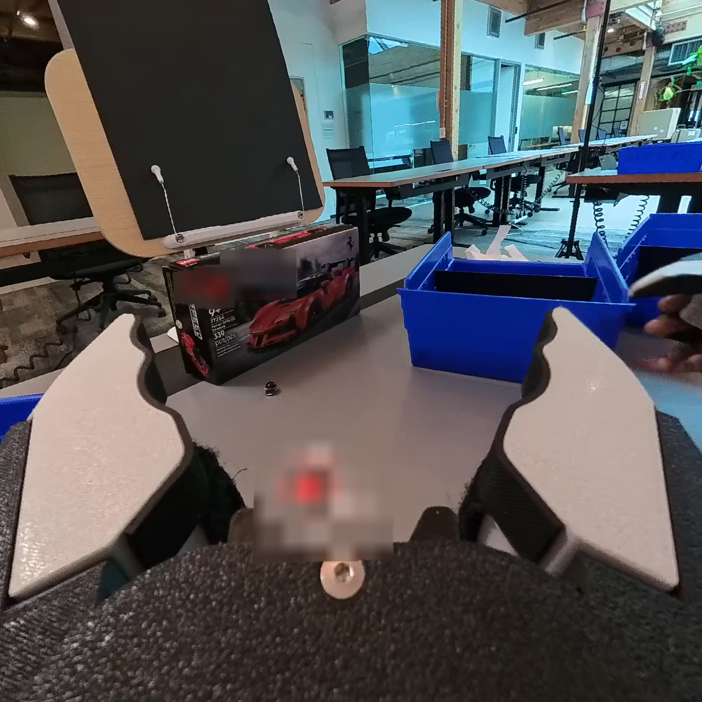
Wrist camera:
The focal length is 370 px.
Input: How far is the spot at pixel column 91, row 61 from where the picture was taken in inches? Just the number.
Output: 15.0
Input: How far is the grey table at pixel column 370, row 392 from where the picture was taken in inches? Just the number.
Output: 16.1
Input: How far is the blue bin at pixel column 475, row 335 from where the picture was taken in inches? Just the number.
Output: 15.3
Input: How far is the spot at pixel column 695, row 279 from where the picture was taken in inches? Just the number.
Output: 9.7
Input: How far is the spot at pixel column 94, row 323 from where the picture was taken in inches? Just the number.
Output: 100.9
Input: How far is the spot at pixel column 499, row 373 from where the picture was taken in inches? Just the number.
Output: 16.0
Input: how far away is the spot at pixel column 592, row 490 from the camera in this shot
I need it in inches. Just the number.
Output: 2.6
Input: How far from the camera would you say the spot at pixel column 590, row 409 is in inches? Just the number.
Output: 3.2
